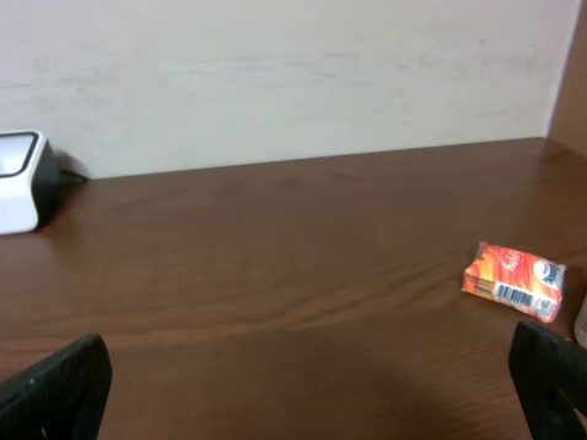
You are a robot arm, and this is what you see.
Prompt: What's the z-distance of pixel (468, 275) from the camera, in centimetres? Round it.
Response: 35

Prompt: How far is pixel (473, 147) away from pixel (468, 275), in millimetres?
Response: 374

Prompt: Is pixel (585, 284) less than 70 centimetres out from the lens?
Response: yes

